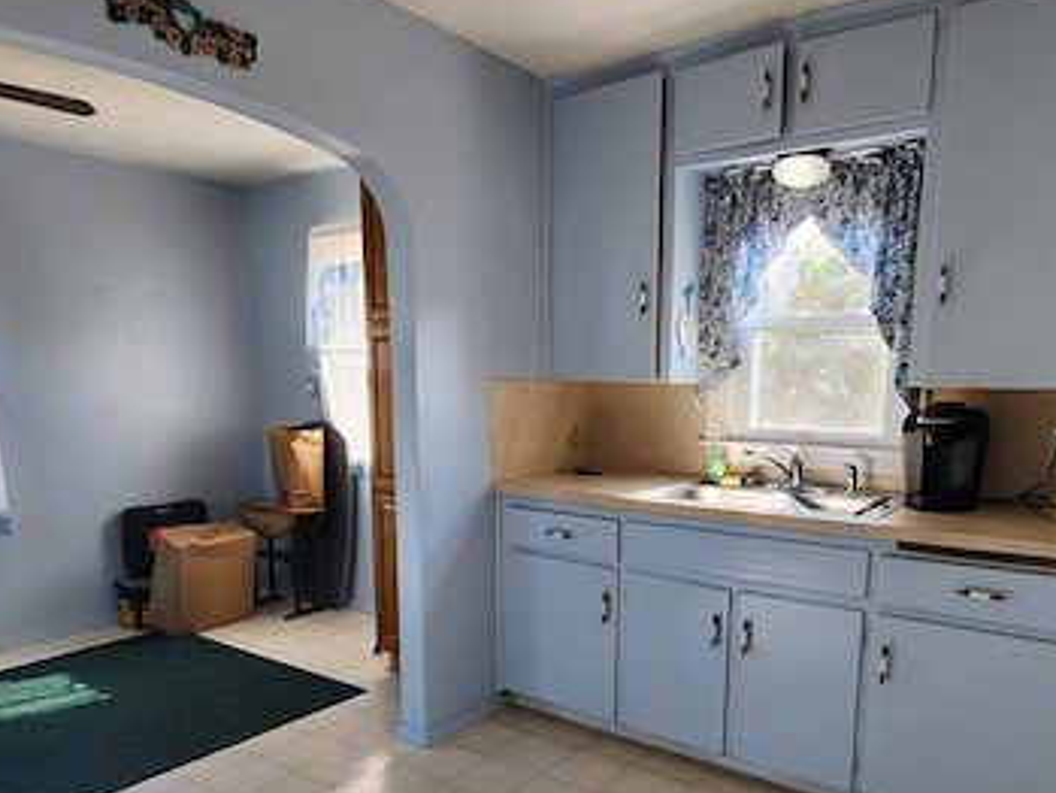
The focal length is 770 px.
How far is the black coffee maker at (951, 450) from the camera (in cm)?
228.3
